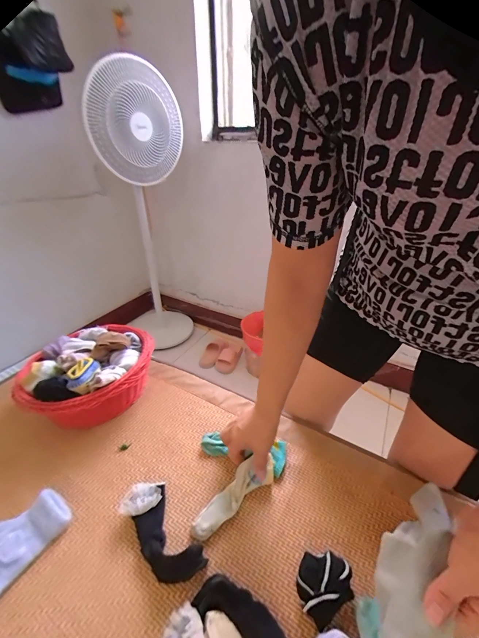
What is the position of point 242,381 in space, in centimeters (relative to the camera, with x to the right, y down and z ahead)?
(1.4, 28.9, 128.0)

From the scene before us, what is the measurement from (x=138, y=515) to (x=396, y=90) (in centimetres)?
57.9

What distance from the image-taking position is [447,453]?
449 millimetres

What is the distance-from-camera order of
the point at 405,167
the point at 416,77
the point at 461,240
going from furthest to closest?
the point at 461,240 → the point at 405,167 → the point at 416,77

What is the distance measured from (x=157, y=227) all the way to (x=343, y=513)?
136.8cm

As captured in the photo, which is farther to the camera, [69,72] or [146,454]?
[69,72]

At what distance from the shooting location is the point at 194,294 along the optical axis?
1614 millimetres

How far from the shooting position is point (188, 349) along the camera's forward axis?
151.7cm

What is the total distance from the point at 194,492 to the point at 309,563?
0.206m

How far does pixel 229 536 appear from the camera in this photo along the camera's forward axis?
429 mm

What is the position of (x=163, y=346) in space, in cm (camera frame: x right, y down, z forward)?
(-41.8, 15.2, 152.8)

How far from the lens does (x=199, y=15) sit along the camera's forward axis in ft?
3.190

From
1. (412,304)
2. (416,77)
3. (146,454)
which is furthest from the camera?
(146,454)

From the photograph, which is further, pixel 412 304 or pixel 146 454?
pixel 146 454

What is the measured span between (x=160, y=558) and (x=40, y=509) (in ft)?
0.689

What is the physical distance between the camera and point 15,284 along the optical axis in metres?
1.278

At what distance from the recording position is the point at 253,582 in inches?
15.12

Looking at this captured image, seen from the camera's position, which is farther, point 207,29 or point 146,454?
point 207,29

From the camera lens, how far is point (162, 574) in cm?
38.4

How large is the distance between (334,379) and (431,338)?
236 millimetres

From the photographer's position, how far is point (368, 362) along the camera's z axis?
55.5 centimetres

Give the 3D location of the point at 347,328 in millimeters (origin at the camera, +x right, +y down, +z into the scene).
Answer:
(237, 20, 610)

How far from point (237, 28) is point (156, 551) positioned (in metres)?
1.670
